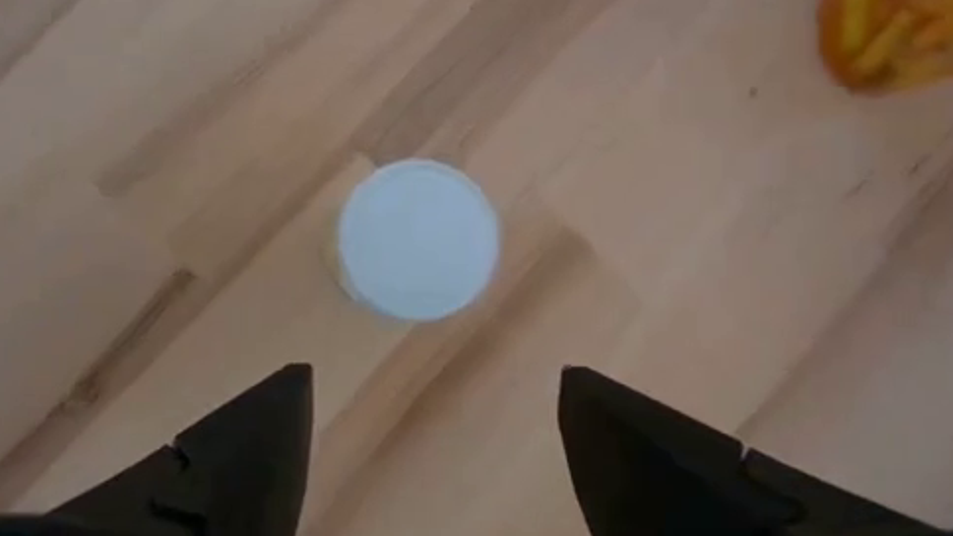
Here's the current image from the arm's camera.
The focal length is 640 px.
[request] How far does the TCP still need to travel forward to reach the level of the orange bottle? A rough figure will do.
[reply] 8 cm
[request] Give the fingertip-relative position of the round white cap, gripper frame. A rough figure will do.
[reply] 0 cm left; 3 cm up; 1 cm forward
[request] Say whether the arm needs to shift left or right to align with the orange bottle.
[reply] Right
